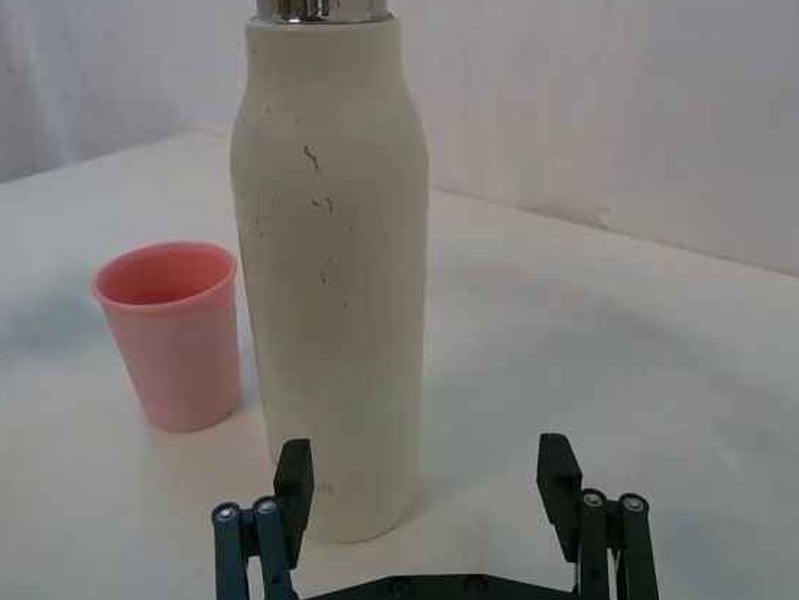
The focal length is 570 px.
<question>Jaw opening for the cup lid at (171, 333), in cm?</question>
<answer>5.6 centimeters</answer>
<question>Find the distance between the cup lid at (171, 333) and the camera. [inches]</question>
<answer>10.3 inches</answer>
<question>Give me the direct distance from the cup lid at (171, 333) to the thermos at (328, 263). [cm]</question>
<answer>12.0 centimeters</answer>
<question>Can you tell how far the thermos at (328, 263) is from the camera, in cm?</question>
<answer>18.1 centimeters</answer>
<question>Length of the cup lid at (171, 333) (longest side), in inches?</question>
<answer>3.9 inches</answer>
